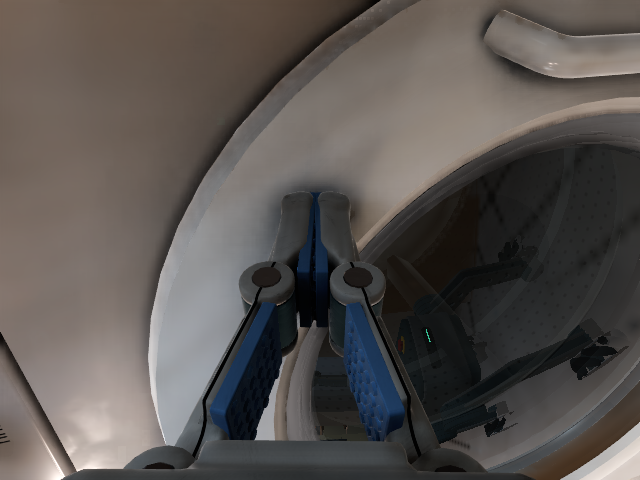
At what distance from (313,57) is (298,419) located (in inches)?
6.94

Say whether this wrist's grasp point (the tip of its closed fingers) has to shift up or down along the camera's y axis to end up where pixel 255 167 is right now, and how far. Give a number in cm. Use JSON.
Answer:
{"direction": "up", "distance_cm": 2.7}

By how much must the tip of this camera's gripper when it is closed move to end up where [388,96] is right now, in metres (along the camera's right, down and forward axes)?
(0.026, -0.052, 0.001)

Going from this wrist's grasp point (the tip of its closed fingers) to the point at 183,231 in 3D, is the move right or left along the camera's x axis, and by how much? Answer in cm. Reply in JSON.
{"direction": "left", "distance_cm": 5.5}

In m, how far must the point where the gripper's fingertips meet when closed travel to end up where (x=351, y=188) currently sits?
0.03

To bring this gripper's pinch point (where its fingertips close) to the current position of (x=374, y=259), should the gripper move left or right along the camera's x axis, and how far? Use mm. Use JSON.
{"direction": "right", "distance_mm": 26}

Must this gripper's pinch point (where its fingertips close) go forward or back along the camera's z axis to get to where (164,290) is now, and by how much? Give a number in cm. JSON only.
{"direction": "forward", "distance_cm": 2.9}

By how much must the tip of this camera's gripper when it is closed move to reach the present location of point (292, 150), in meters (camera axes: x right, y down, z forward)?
(-0.009, -0.033, 0.005)

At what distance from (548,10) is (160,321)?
7.73 inches

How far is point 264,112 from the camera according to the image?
145 mm

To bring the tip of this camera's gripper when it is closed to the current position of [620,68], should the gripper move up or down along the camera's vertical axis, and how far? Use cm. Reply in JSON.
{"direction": "up", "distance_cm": 5.9}

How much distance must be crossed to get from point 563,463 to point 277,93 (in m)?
0.36

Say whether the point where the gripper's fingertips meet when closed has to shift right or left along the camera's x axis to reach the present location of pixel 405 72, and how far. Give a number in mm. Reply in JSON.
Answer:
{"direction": "right", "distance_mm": 32}

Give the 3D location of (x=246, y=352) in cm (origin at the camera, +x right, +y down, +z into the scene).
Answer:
(-1.6, 2.5, 8.4)

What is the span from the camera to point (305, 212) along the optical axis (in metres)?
0.13

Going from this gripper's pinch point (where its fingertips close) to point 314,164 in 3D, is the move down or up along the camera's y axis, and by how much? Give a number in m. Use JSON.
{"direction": "up", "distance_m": 0.028}

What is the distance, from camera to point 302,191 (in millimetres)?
139

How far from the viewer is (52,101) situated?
0.14 m

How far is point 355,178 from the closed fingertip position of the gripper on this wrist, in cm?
2.9

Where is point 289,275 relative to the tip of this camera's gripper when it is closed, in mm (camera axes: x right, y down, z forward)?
(-7, 9, -34)
